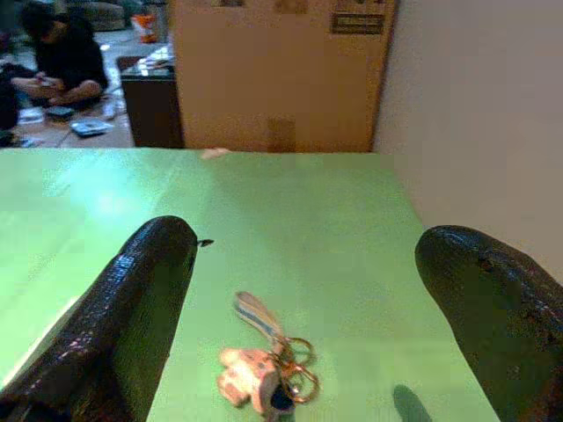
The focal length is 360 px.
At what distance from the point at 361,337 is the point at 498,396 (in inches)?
8.55

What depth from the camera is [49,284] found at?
316 millimetres

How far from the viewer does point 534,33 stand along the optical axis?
26.0 centimetres

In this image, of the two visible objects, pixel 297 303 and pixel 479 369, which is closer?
pixel 479 369

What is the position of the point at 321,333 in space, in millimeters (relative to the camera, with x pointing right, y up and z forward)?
(30, -98, 283)

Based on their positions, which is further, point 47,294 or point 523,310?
point 47,294

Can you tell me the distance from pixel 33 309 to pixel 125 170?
0.267 m

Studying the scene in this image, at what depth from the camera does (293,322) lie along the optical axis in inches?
11.44

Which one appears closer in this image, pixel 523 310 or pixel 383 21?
pixel 523 310

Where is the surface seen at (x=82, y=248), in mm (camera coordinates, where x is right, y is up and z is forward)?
(-203, -40, 361)

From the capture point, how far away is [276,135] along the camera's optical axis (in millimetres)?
594

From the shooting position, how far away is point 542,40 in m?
0.252

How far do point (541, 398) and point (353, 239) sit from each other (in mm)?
333

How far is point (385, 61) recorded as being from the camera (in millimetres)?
550

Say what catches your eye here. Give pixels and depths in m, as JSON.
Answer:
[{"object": "keys", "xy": [268, 368], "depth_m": 0.235}]

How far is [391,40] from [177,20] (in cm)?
31.3

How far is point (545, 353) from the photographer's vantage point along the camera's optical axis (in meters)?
0.061

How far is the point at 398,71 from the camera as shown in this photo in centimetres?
51.1
